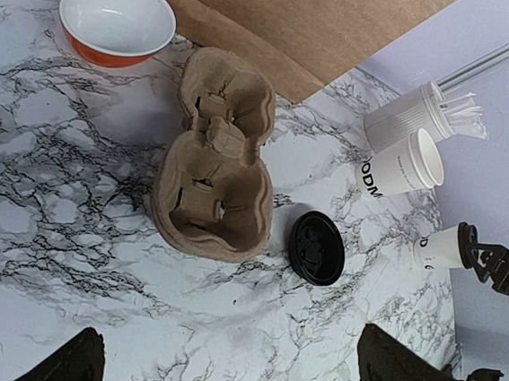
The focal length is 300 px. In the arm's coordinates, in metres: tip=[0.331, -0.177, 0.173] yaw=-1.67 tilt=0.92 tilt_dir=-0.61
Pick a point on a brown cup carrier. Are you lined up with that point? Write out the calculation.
Brown cup carrier: pixel (212, 161)
Going straight down, the gripper lands at: (122, 312)
Gap right in the picture ≈ 0.063 m
Gap up in the picture ≈ 0.132 m
Picture right, in the arm's axes = (cos(yaw), sin(yaw)) = (cos(-1.67), sin(-1.67)) = (-0.099, -0.995)
Picture up, in the arm's axes = (-sin(yaw), cos(yaw)) = (0.995, -0.099)
Move = gap right × picture right + gap up × picture up = 0.063 × (-0.099, -0.995) + 0.132 × (0.995, -0.099) = (0.125, -0.076) m
New position = tip + move = (0.331, -0.177) + (0.125, -0.076) = (0.456, -0.253) m
Distance to move = √(0.125² + (-0.076)²) = 0.146 m
Lined up (within 0.02 m)? 0.146 ≥ 0.02, so no
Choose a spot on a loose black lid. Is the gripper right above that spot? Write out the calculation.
Loose black lid: pixel (315, 247)
Going straight down, the gripper lands at: (122, 312)
Gap right in the picture ≈ 0.229 m
Gap up in the picture ≈ 0.069 m
Picture right, in the arm's axes = (cos(yaw), sin(yaw)) = (cos(-1.67), sin(-1.67)) = (-0.099, -0.995)
Picture up, in the arm's axes = (-sin(yaw), cos(yaw)) = (0.995, -0.099)
Move = gap right × picture right + gap up × picture up = 0.229 × (-0.099, -0.995) + 0.069 × (0.995, -0.099) = (0.046, -0.235) m
New position = tip + move = (0.331, -0.177) + (0.046, -0.235) = (0.377, -0.412) m
Distance to move = √(0.046² + (-0.235)²) = 0.239 m
Lined up (within 0.02 m)? 0.239 ≥ 0.02, so no
